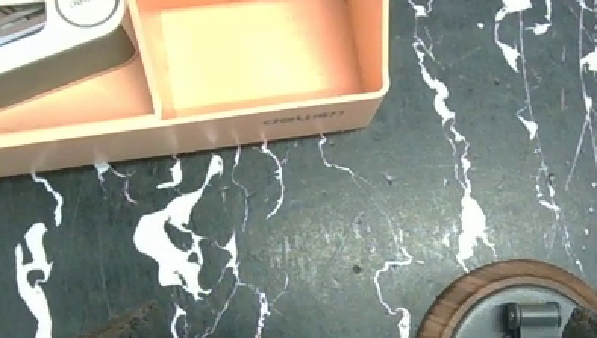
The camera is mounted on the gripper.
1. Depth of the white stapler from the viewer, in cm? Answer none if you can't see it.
Somewhere near 23.8cm.
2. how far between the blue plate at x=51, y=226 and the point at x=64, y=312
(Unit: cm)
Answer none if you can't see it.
none
